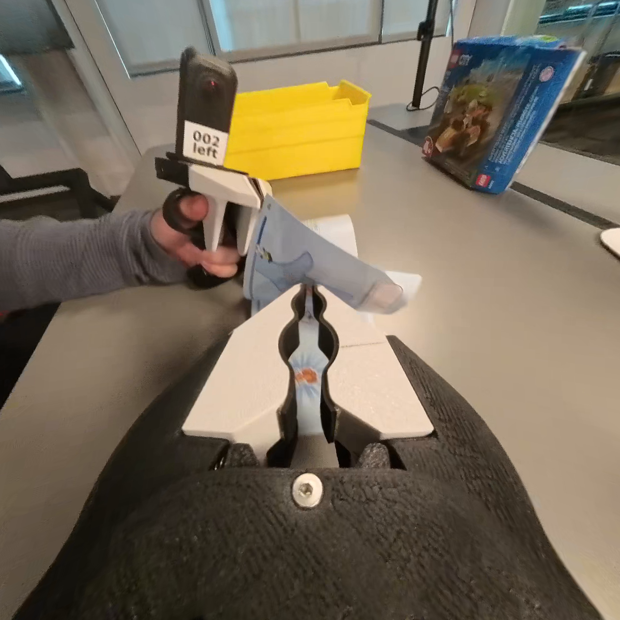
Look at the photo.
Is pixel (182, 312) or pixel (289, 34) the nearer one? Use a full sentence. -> Between pixel (182, 312) and pixel (289, 34), the one closer to the camera is pixel (182, 312).
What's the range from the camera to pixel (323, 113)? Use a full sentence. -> Pixel (323, 113) appears at a camera distance of 39.3cm.
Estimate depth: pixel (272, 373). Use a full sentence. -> The z-distance from the camera to pixel (272, 373) is 8.1cm.
